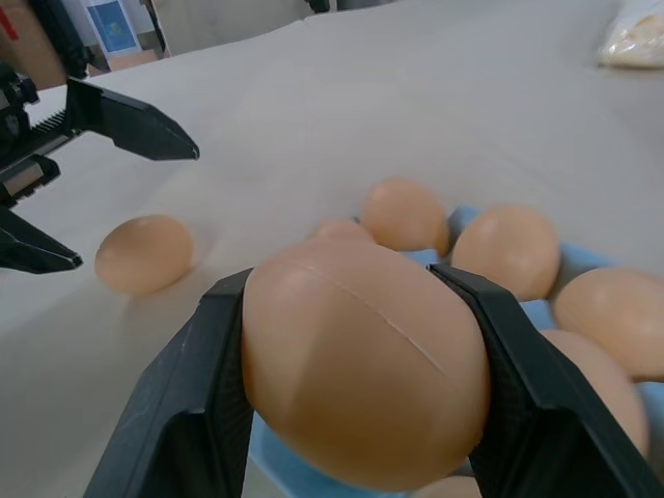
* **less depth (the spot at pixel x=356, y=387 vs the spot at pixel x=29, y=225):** The spot at pixel x=356, y=387
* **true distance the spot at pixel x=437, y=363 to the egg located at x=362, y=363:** 11 millimetres
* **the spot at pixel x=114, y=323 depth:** 218 millimetres
